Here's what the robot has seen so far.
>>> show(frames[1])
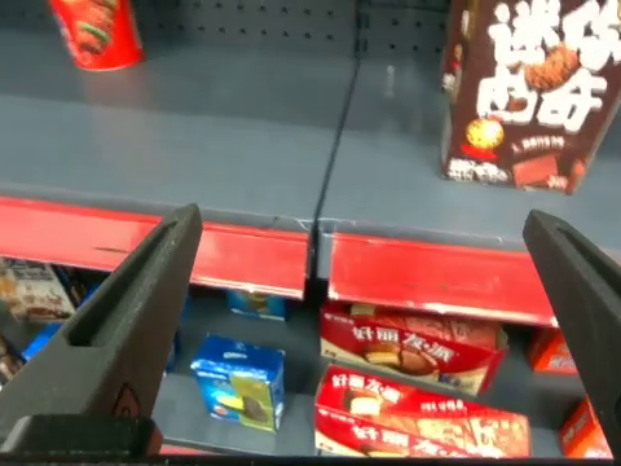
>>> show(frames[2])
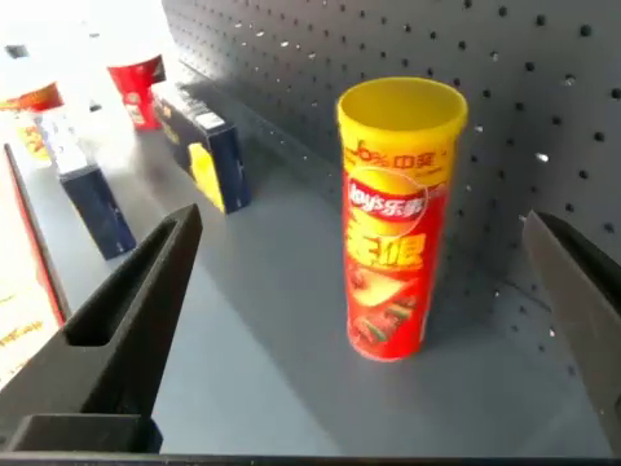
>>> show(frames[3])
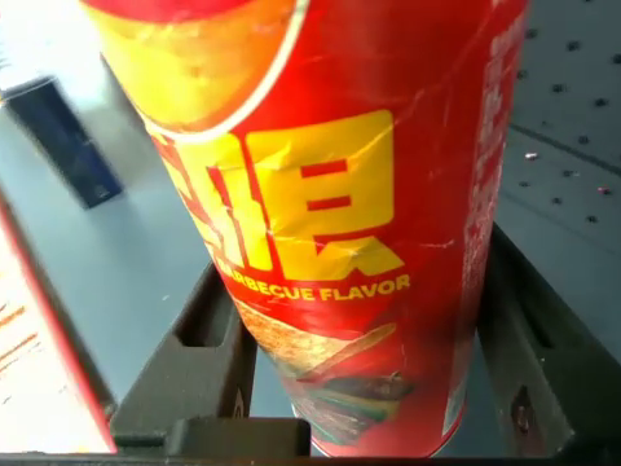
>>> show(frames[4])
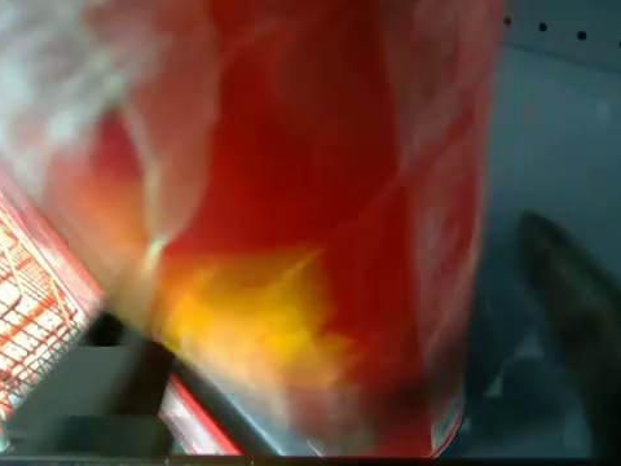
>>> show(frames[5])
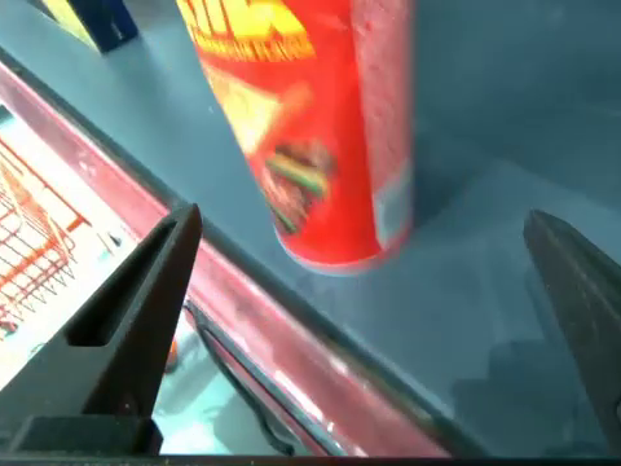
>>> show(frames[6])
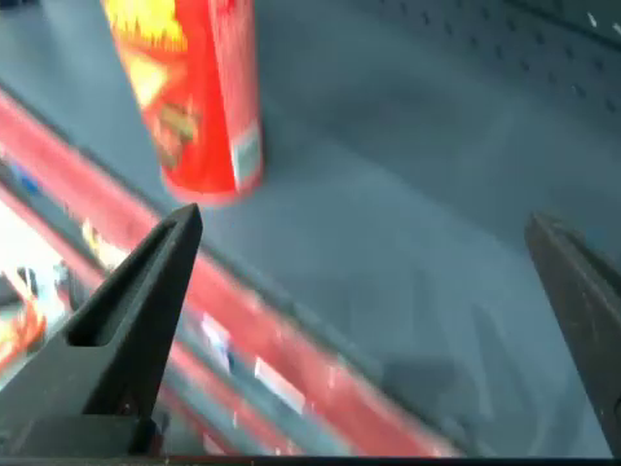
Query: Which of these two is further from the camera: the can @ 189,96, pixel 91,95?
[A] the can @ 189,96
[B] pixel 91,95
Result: [B]
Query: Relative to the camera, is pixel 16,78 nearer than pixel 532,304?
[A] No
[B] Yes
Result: [A]
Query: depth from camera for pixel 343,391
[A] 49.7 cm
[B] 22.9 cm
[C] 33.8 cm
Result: [B]
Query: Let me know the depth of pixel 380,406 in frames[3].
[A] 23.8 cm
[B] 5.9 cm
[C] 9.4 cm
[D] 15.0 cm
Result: [C]
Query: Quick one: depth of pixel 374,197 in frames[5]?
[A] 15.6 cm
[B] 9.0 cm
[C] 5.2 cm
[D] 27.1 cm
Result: [A]
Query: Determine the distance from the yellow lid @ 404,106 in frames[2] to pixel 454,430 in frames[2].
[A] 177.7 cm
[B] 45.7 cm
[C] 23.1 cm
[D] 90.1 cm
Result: [C]
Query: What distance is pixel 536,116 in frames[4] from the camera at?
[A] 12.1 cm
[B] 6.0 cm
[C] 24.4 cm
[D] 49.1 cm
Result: [C]
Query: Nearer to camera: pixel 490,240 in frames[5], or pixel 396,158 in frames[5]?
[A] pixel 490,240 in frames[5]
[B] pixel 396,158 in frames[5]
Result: [B]
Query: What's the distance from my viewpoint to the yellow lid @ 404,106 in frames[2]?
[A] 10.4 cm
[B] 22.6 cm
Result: [B]
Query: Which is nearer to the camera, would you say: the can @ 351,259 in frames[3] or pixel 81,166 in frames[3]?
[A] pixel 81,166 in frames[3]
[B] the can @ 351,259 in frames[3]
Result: [B]
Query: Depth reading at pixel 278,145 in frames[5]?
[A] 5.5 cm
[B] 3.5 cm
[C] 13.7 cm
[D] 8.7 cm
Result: [C]
